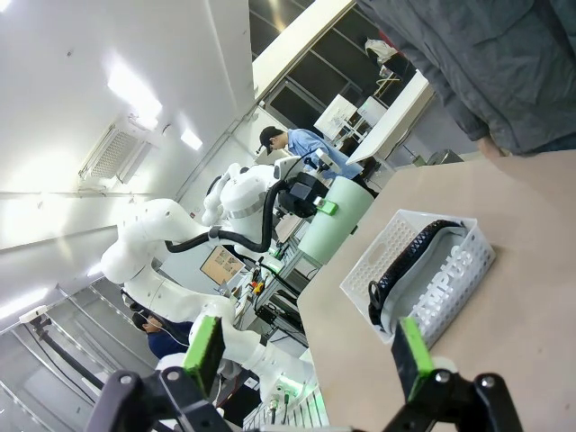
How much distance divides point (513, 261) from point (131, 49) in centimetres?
243.0

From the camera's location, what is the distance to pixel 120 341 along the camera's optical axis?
3357 mm

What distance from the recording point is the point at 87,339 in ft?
9.711

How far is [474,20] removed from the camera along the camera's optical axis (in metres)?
0.355

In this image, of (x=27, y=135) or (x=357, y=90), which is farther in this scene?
(x=357, y=90)

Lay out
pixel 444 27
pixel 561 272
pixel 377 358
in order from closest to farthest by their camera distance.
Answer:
pixel 561 272
pixel 444 27
pixel 377 358

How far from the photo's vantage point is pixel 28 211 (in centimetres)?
195.5

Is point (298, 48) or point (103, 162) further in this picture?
point (298, 48)

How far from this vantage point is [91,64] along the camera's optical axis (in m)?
1.648

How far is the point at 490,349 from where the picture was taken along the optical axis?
12.57 inches

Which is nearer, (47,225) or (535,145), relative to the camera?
(535,145)

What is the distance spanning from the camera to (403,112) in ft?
6.844

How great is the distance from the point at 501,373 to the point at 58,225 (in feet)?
10.739

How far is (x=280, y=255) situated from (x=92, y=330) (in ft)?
8.003

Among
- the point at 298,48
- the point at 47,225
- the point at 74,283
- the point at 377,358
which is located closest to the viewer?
the point at 377,358

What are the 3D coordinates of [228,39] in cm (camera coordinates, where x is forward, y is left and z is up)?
(300.1, 62.6, 191.0)

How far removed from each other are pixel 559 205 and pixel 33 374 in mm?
3643

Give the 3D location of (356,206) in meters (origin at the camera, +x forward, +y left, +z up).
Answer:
(0.585, -0.126, 0.027)

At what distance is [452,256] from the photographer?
1.331ft

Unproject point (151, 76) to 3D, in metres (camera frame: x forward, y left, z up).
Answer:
(2.387, 1.147, 1.216)

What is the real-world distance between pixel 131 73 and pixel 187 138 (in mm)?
2026

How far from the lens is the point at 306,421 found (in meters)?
0.782

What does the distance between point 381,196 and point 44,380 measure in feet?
10.809
